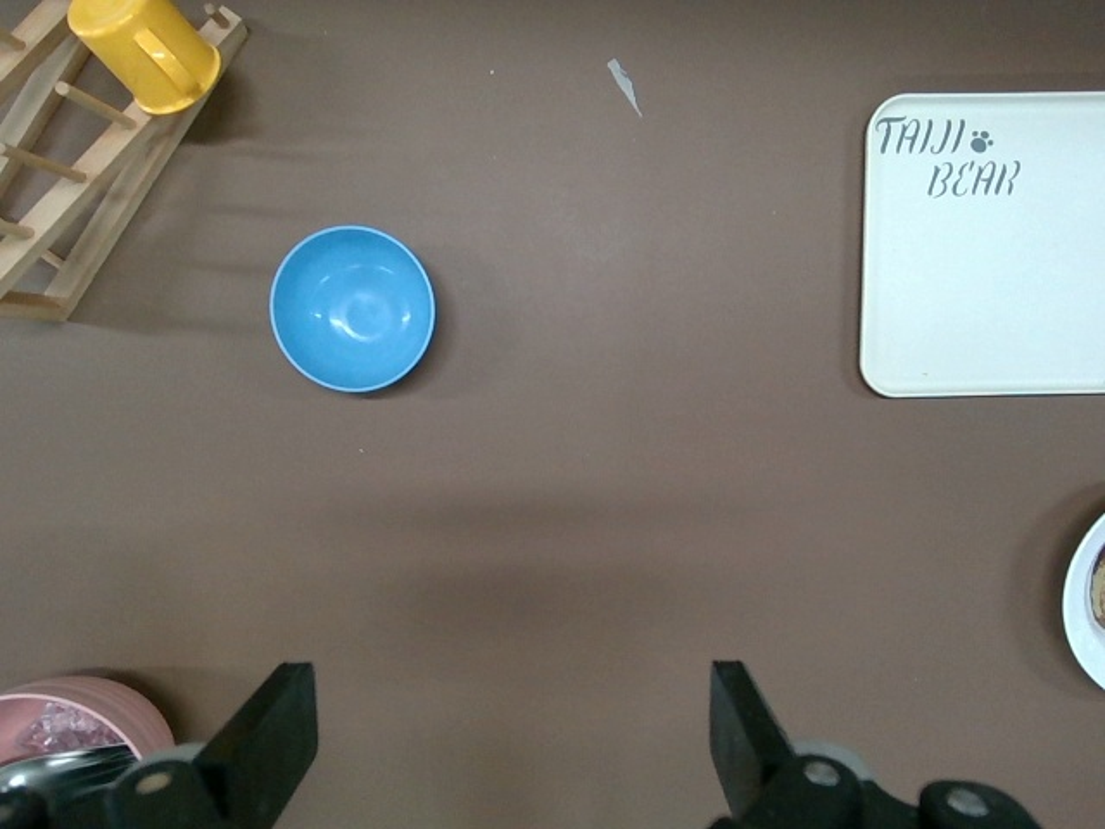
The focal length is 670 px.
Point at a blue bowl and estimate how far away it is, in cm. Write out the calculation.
Location: (351, 303)
Edges: (270, 309), (434, 309)
Size in the image = 434 - 270 = 164 px
Actual size ~ 13.3 cm
Distance = focal length * actual size / size in the image = 670 * 13.3 / 164 = 54.3 cm
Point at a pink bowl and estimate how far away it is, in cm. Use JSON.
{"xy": [109, 700], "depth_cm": 56.8}
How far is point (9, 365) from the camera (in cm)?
59.2
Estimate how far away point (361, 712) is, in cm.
63.4
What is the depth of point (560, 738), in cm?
64.1
